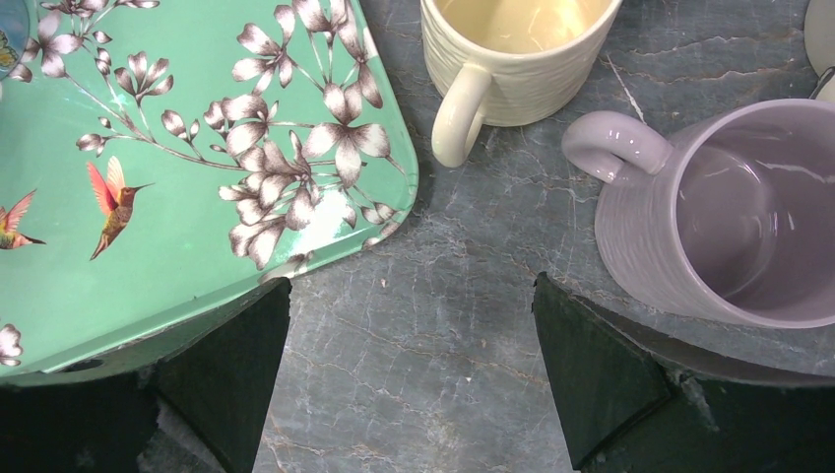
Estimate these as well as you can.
how far forward along the approach axis is the cream ribbed mug at [513, 59] relative to the finger tips
(in metres) Roughly is fine. Reply in plain English. Moving straight along its axis, the tool tip reaches the level of the cream ribbed mug at [513, 59] after 0.09 m.
Along the approach axis only, how far from the fingertips to the lilac ribbed mug at [730, 218], in metres? Roughly is fine. Reply in plain English. The forward offset of the lilac ribbed mug at [730, 218] from the gripper's fingertips along the approach axis is 0.08 m.
Tell me which way, left or right, the TCP should go for the lilac ribbed mug at [730, 218]. Reply in plain English. The lateral correction needed for the lilac ribbed mug at [730, 218] is to the right.
Exercise: find the lateral displacement from the fingertips to the cream ribbed mug at [513, 59]. (in metres) Roughly is fine. Reply in plain English. Seen from the wrist camera, the cream ribbed mug at [513, 59] is offset from the fingertips by 0.04 m to the right.
